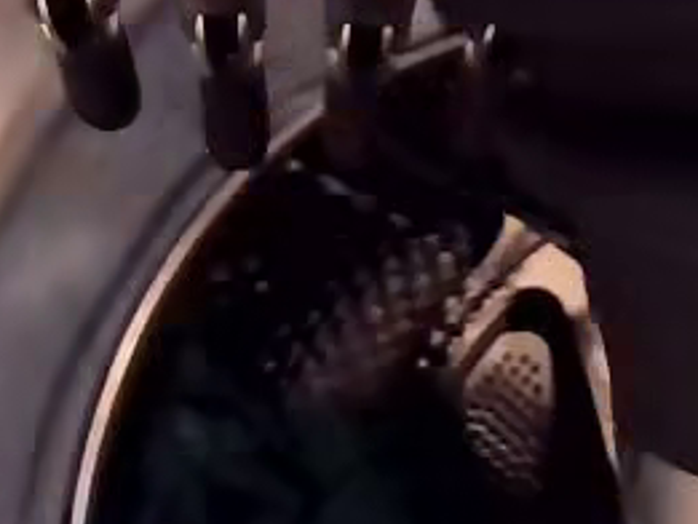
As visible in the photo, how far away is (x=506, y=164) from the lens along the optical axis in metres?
0.068

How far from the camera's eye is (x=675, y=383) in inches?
2.52

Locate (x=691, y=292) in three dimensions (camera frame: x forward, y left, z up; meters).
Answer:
(0.058, -0.025, -0.002)

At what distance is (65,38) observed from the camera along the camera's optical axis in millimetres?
150

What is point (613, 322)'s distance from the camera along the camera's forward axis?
0.217 feet

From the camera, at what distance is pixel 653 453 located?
0.232ft

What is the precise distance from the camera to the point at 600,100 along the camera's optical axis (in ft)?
0.188

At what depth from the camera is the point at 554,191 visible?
6.1 cm

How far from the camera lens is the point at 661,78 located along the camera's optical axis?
5.2 cm

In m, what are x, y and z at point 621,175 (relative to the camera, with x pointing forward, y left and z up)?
(0.056, -0.019, 0.006)

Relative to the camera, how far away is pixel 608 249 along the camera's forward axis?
6.0 centimetres
